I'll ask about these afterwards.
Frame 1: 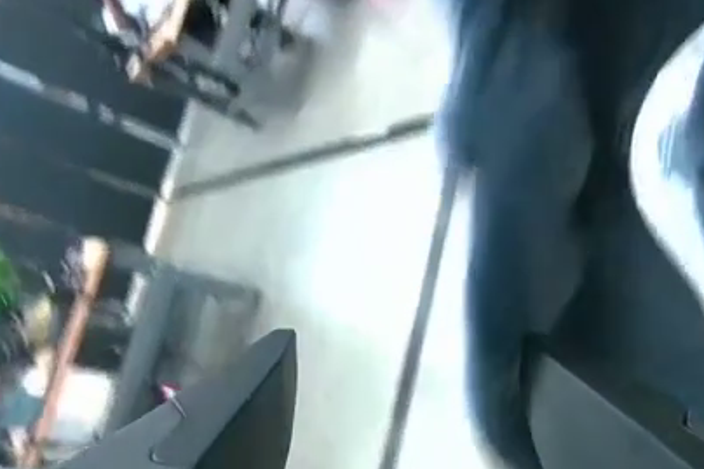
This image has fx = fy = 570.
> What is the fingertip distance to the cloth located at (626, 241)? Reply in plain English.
The gap is 5.2 cm.
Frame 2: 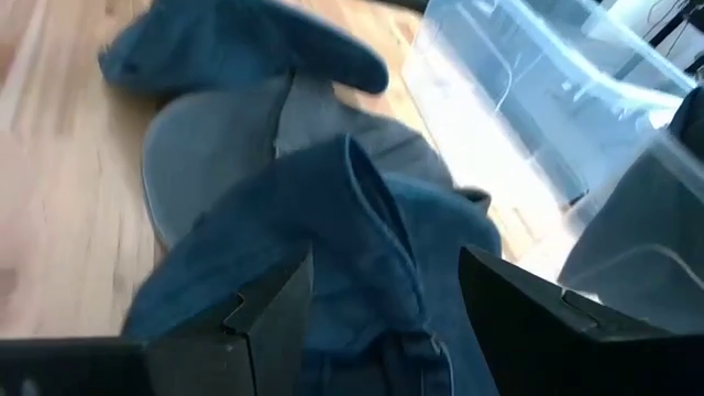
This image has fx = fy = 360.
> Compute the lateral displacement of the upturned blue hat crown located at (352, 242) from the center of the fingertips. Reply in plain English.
1.3 cm left.
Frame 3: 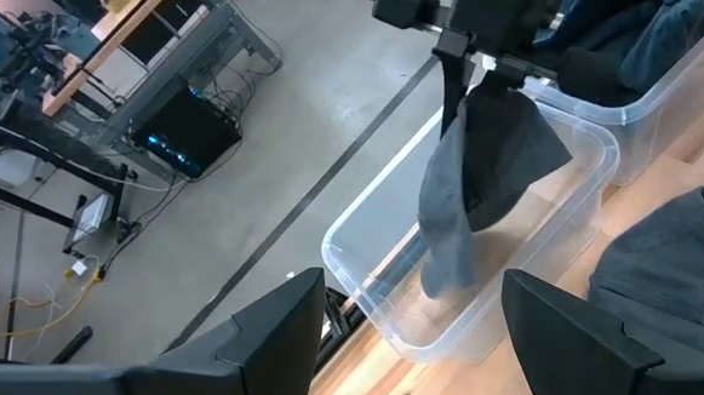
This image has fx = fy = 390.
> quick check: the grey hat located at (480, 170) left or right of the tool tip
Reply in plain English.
right
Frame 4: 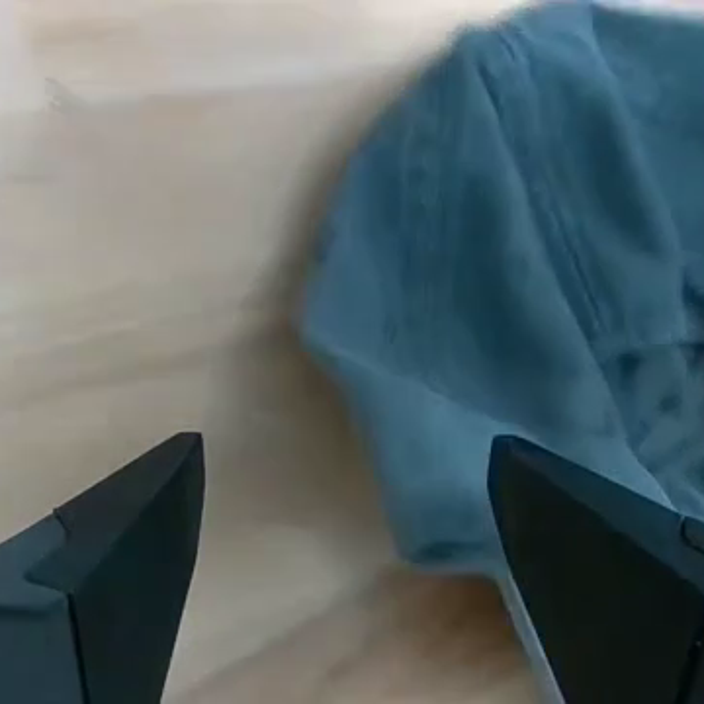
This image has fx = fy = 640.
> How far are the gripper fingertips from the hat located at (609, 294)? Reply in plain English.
About 10.9 cm straight-line.
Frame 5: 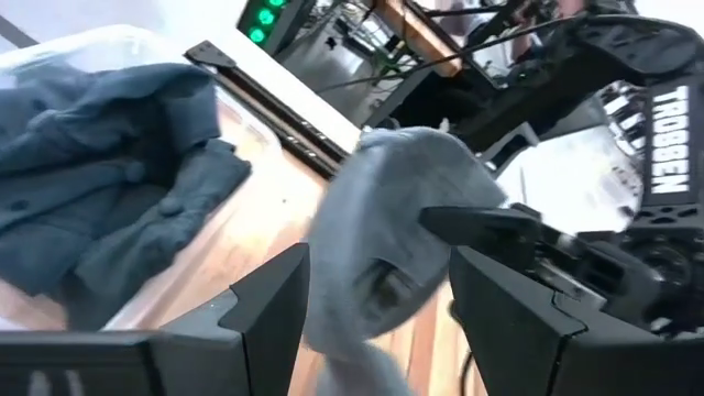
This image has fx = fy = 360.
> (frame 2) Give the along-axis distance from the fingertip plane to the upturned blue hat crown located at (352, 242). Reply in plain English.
About 4.0 cm along the axis.
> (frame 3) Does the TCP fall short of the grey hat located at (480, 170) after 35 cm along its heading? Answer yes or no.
No
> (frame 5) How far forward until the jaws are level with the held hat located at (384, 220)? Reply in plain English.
That'd be 12.3 cm.
